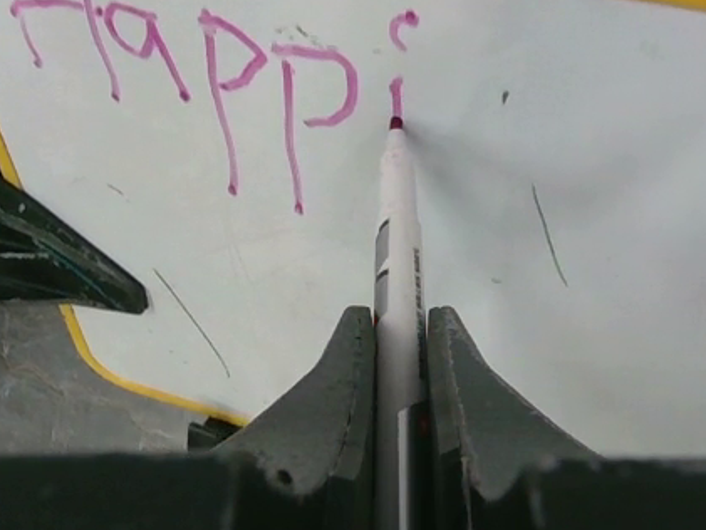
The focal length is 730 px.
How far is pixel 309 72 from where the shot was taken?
0.587ft

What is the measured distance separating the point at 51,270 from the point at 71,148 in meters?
0.057

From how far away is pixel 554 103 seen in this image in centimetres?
16.0

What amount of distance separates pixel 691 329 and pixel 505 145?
0.245ft

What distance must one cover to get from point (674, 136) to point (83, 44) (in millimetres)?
154

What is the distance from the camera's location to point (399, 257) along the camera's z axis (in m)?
0.144

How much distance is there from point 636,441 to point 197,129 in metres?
0.168

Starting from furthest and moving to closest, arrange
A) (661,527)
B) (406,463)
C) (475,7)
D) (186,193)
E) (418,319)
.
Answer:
(186,193), (475,7), (418,319), (406,463), (661,527)

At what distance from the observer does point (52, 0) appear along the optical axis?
19.3 centimetres

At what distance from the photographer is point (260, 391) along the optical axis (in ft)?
0.951

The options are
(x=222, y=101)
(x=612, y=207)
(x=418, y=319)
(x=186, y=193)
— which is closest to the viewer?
(x=418, y=319)

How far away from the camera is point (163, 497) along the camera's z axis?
35 mm

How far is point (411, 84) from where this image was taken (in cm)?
17.1

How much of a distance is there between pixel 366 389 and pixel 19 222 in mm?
191

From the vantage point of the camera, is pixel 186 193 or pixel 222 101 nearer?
pixel 222 101

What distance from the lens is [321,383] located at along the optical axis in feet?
0.338

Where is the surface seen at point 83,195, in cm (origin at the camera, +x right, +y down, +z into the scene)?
(-8.8, -2.3, 24.5)

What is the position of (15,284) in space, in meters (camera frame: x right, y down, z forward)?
(-0.121, 0.007, 0.271)

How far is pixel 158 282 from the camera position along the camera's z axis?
0.264 meters

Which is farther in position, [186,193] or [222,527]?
[186,193]

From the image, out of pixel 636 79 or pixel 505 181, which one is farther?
pixel 505 181

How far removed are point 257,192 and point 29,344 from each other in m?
0.200

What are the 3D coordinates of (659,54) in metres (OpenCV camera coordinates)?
(0.064, -0.044, 0.144)
